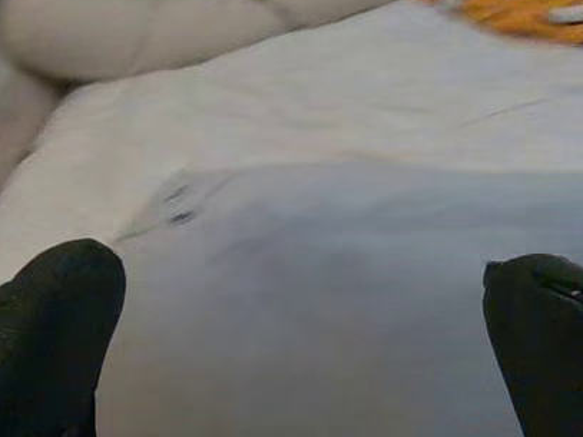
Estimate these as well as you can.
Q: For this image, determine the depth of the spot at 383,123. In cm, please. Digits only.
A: 69.3
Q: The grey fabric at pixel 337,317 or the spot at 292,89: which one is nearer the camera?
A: grey fabric at pixel 337,317
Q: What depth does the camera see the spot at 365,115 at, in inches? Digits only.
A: 28.4
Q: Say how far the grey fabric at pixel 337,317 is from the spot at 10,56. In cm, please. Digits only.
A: 96.0
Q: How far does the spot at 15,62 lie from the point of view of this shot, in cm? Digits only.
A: 98.0
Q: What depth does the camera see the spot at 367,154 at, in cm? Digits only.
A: 63.8
